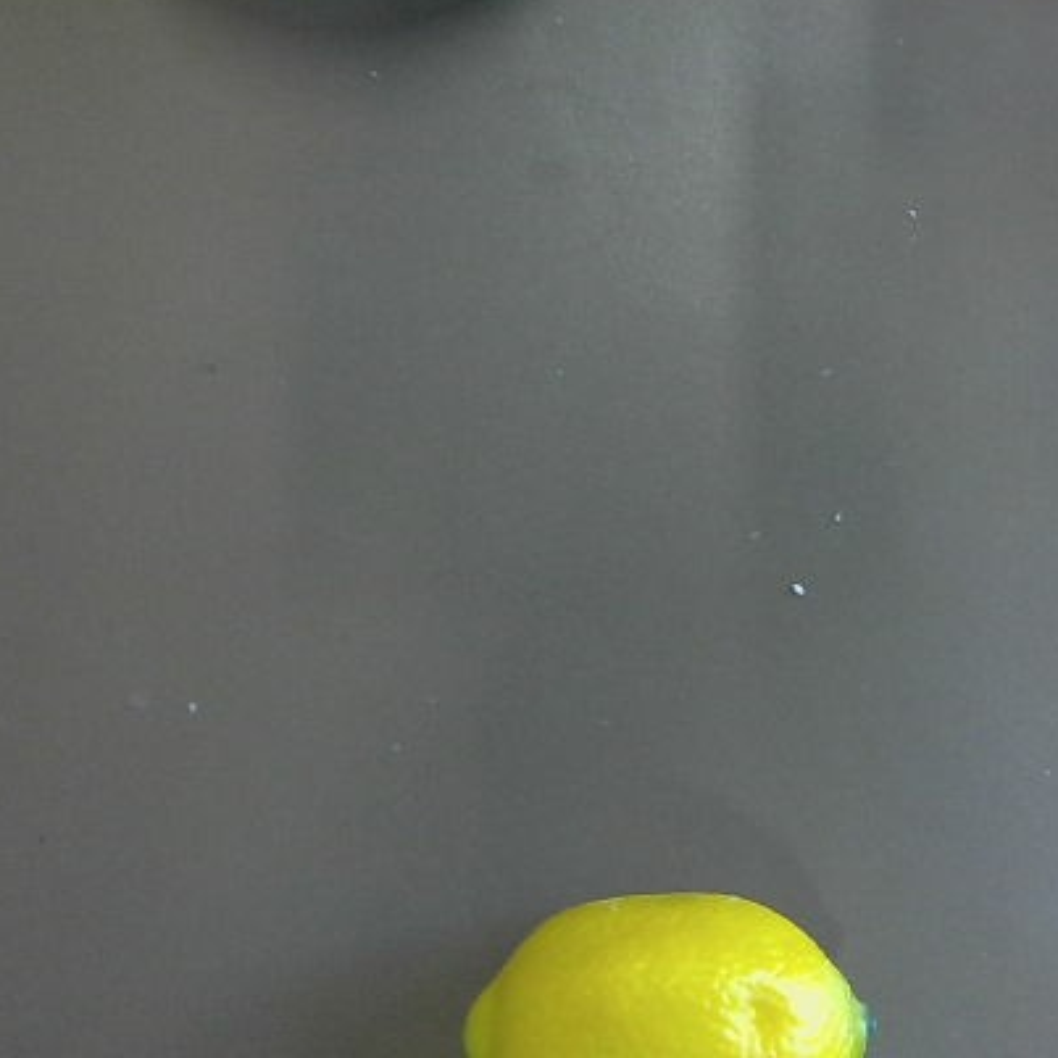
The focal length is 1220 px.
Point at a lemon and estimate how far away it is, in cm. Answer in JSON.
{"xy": [630, 977], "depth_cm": 26.6}
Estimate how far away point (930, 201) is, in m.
0.373
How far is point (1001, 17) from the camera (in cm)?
38.8
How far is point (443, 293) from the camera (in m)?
0.359
